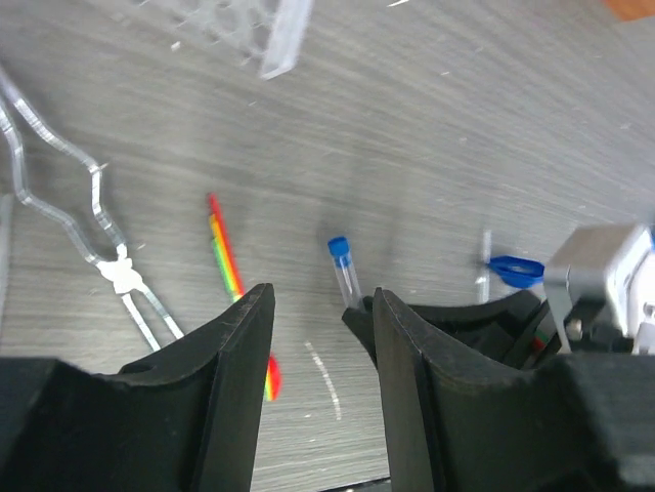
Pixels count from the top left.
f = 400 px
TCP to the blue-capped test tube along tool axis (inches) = 3.3
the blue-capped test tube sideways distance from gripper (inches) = 0.4 right
